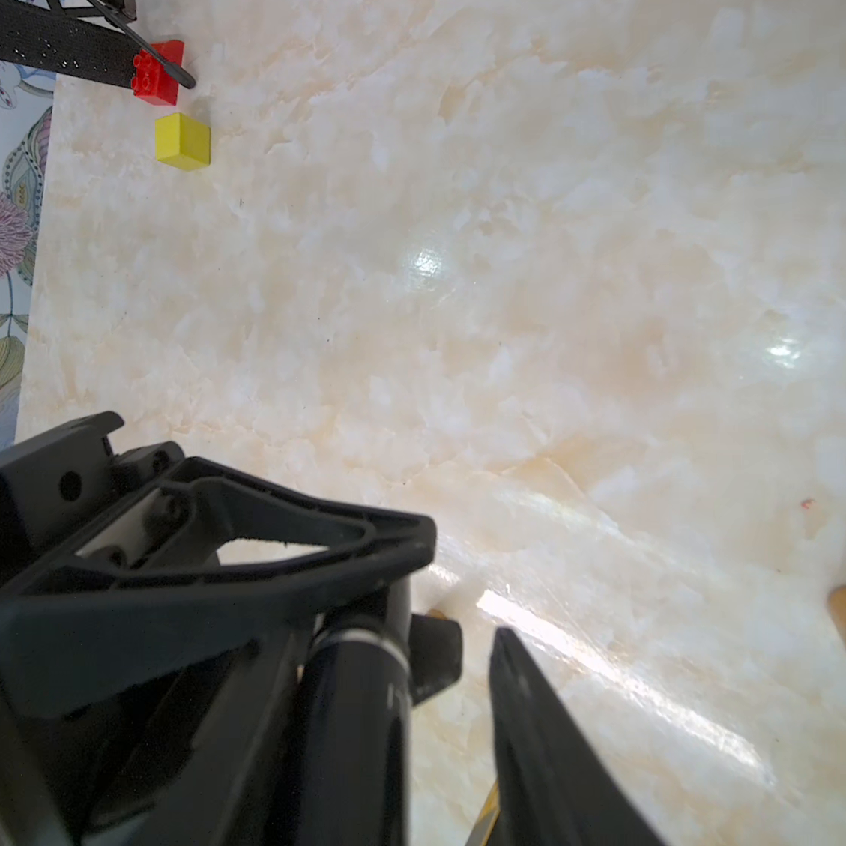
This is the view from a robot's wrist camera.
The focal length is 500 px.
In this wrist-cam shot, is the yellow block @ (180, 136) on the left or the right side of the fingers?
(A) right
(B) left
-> B
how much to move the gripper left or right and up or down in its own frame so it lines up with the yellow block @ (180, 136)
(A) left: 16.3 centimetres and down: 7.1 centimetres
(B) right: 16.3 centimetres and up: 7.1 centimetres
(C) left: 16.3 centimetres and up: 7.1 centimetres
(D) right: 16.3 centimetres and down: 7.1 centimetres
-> C
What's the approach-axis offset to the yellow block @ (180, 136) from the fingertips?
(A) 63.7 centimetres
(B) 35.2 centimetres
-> B
